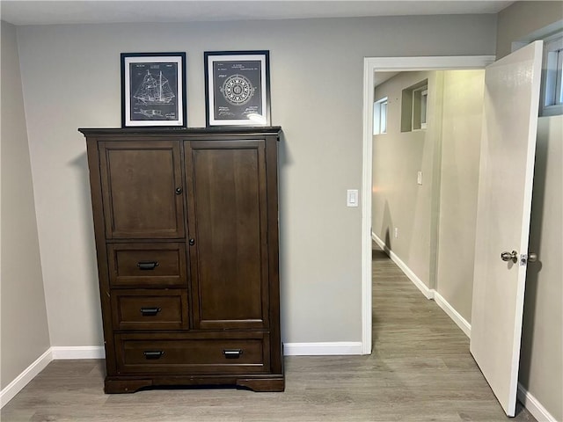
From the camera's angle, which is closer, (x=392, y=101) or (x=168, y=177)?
(x=168, y=177)

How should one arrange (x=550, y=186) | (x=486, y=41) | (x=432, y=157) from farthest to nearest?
(x=432, y=157) → (x=486, y=41) → (x=550, y=186)

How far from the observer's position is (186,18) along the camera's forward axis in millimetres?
2498

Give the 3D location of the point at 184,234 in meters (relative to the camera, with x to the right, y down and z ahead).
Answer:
(-0.57, 0.14, 2.35)

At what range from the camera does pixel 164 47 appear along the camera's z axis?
103 inches

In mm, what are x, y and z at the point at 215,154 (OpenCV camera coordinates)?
(-377, -322, 2277)

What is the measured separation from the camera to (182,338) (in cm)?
247

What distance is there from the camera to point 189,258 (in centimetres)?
238

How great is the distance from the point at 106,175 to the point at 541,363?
8.55 ft

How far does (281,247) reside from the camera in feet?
9.24

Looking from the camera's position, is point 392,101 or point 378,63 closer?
point 378,63

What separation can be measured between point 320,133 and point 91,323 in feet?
7.00

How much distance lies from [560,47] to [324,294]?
202 cm

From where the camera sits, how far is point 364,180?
107 inches

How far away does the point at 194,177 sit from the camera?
2.30 m

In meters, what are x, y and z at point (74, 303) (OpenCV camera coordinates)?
(-1.49, 0.67, 2.88)

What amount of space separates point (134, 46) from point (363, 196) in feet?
5.93

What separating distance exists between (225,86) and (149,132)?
654 millimetres

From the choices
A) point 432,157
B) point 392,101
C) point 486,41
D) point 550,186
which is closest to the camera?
point 550,186

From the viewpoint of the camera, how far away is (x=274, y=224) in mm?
2340

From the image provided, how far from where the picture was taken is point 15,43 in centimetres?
257

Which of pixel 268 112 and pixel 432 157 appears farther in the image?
pixel 432 157

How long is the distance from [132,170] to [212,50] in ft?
3.15
